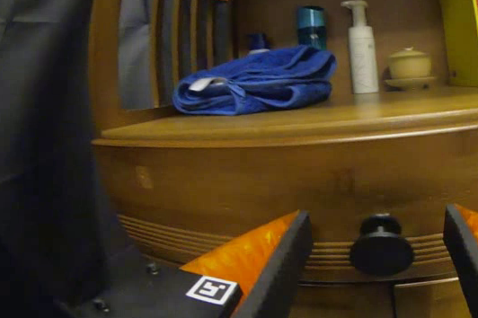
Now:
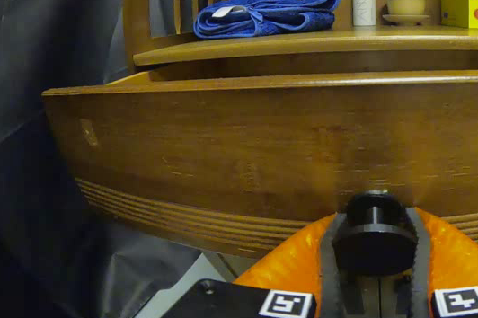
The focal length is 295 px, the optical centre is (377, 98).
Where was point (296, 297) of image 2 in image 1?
on the gripper
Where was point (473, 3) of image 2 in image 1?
out of view
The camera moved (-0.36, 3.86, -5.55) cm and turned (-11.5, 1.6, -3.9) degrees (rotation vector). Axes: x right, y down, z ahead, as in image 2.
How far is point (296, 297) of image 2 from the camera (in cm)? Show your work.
Same point in image 1: it moves with the camera, so can't triangulate
Depth ≈ 6.3 cm
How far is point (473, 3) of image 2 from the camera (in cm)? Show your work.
Same point in image 1: out of view, so can't triangulate
Depth ≈ 47.5 cm
